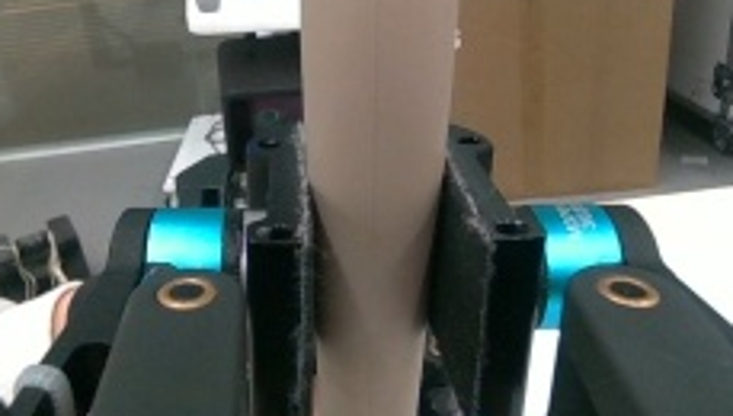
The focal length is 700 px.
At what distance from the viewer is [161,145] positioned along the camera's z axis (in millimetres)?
2644

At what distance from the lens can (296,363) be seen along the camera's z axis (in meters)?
0.083

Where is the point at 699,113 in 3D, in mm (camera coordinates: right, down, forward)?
(957, -279, 2110)

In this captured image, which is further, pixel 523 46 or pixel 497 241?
pixel 523 46

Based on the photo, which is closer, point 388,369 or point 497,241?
point 497,241

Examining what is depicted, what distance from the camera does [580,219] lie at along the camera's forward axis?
91mm

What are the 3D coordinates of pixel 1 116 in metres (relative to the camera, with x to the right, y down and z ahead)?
(-1.390, -0.344, 2.496)

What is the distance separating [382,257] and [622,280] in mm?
29

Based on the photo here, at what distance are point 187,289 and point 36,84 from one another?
272.2 cm

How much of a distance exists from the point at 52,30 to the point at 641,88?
1.940 meters

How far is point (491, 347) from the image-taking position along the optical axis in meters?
0.083

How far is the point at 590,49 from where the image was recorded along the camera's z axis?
5.480 ft

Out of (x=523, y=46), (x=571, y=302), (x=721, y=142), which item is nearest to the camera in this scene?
(x=571, y=302)

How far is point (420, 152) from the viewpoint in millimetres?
86

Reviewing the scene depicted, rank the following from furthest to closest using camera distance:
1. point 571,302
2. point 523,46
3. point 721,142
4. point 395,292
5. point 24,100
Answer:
point 24,100
point 721,142
point 523,46
point 395,292
point 571,302

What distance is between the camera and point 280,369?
83 mm

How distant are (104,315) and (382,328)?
0.121 feet

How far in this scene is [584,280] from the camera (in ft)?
0.245

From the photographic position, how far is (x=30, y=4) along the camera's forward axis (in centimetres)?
232.4

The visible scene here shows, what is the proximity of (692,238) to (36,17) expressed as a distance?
7.866ft

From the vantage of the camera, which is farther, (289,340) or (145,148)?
(145,148)

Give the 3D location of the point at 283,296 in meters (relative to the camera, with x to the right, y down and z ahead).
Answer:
(-0.010, 0.010, 0.079)

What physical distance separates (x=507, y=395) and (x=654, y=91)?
182.7 centimetres
